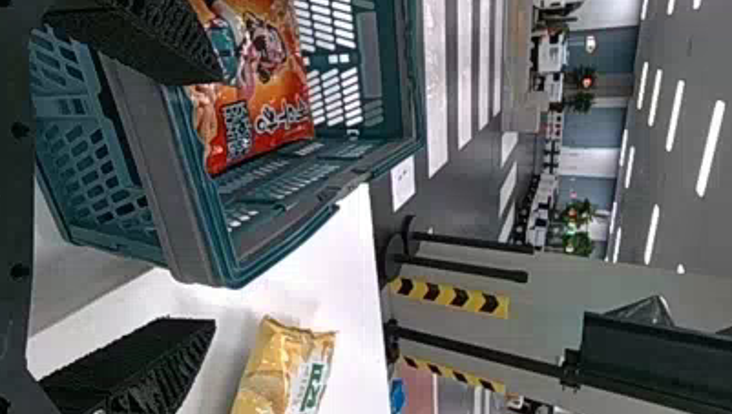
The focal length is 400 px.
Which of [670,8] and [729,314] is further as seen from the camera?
[670,8]

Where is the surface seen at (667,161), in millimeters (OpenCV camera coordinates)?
(5385, -818, 7010)

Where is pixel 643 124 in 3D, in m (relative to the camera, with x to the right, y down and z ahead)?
(6.756, -2.005, 9.536)

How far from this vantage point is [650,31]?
972.9 cm

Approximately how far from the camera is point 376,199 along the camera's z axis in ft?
8.14

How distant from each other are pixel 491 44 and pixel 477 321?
3.84 m

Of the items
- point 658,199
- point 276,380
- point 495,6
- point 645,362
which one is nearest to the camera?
point 276,380

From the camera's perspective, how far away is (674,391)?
4.721 feet

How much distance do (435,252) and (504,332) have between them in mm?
938

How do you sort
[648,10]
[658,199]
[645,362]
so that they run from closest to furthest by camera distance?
[645,362], [658,199], [648,10]

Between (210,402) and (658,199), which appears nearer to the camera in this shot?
(210,402)

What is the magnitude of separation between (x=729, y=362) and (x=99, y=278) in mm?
1890

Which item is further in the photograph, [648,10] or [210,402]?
[648,10]

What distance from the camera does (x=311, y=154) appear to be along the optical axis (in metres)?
0.43

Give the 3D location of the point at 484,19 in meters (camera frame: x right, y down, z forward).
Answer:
(1.374, -2.183, 4.530)

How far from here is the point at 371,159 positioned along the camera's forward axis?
1.280 feet

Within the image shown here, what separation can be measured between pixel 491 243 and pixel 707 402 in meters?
1.47

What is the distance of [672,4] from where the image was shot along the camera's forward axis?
25.674 ft

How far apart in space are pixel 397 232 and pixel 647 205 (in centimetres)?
771.5

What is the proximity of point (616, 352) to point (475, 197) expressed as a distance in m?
3.65

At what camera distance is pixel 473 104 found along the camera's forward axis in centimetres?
448.4

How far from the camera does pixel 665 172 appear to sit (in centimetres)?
710.7

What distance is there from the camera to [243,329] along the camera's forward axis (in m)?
0.45
